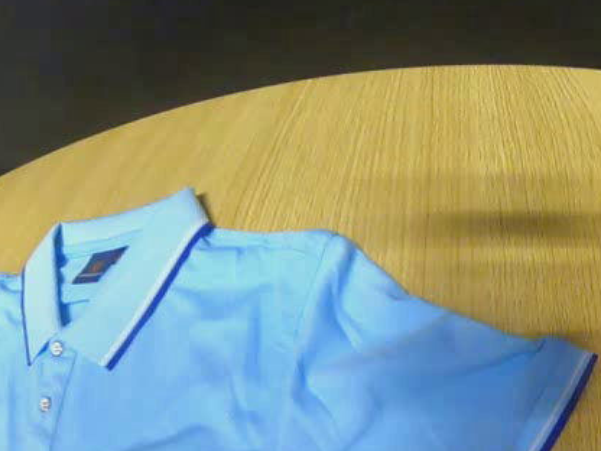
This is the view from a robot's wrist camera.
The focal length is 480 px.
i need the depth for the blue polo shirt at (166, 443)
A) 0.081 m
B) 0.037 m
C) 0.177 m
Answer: C
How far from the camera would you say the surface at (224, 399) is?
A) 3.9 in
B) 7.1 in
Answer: B
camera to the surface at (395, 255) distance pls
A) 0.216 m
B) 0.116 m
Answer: A
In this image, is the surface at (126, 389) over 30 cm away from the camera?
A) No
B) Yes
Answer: A
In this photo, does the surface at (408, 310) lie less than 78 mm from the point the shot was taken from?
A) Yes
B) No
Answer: B
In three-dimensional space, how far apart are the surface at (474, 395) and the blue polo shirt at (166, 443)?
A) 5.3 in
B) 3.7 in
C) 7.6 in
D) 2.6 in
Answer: A
